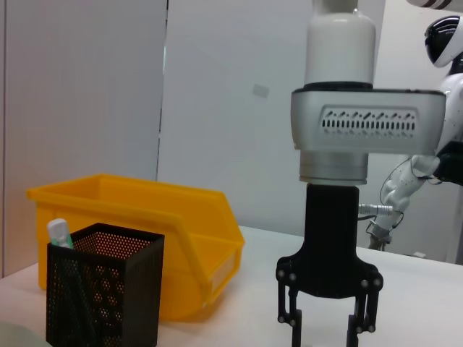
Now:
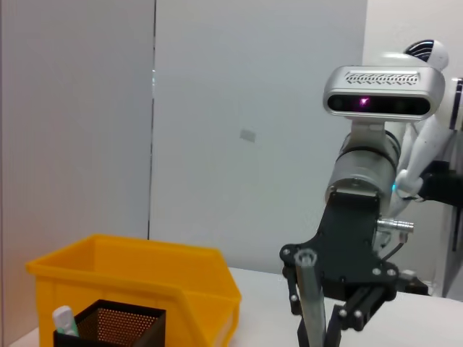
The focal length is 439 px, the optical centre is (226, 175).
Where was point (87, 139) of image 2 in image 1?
[95, 80]
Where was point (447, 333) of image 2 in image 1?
[455, 293]
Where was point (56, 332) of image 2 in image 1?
[50, 244]
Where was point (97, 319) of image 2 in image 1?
[95, 242]
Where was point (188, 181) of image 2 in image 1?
[197, 137]
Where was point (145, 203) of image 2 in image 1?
[153, 157]
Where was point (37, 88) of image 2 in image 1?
[44, 17]
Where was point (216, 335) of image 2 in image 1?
[216, 270]
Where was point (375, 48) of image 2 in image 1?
[398, 24]
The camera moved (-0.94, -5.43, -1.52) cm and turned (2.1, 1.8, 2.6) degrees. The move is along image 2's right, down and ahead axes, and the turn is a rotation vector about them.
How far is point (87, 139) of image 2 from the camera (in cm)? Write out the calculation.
Same point in image 1: (95, 80)
Lens distortion: small
Without the rotation = (95, 80) rotated by (-2.1, -1.8, -2.6) degrees = (77, 102)
Disparity in y = 102 − 139 = -37 px
Pixels from centre = 102 − 175 = -73 px
Depth = (focal length × move down − pixels from centre × move ahead) / disparity = (439 × (-5.43) − (-73) × (-1.52)) / (-37) = (-2383.77 − 110.96) / (-37) = -2494.73 / (-37) = 67.4 cm
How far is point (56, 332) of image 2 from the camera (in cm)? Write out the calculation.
Same point in image 1: (50, 244)
Lens distortion: small
Without the rotation = (50, 244) rotated by (-2.1, -1.8, -2.6) degrees = (36, 270)
Disparity in y = 270 − 332 = -62 px
Pixels from centre = 270 − 175 = 95 px
Depth = (focal length × move down − pixels from centre × move ahead) / disparity = (439 × (-5.43) − 95 × (-1.52)) / (-62) = (-2383.77 − (-144.4)) / (-62) = -2239.37 / (-62) = 36.1 cm
